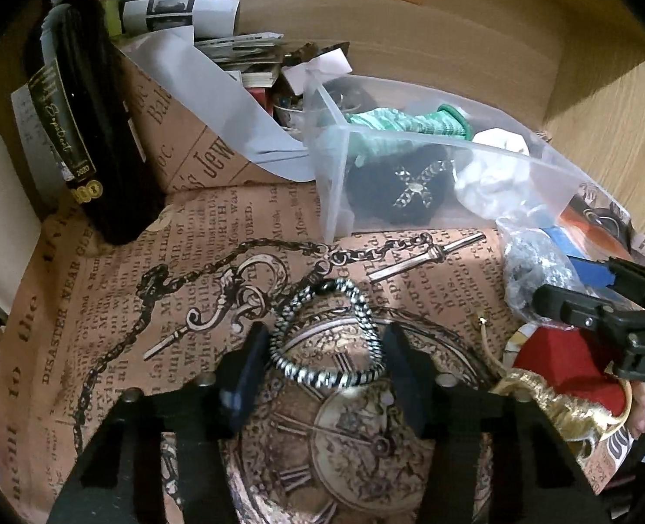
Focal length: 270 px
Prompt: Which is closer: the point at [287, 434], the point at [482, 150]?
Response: That would be the point at [287, 434].

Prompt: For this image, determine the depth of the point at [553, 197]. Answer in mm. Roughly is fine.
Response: Close to 168 mm.

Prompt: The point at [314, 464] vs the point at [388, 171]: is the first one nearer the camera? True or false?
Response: true

